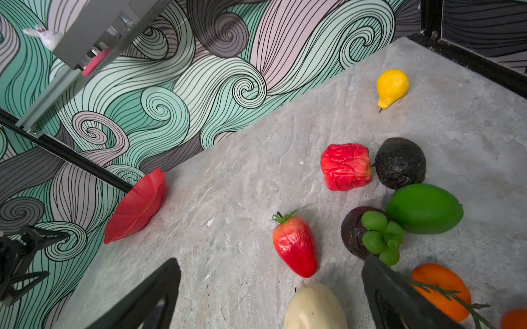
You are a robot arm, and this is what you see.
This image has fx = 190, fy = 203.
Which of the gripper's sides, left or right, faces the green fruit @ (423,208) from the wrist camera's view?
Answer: Right
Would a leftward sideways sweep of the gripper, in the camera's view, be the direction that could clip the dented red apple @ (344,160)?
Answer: No
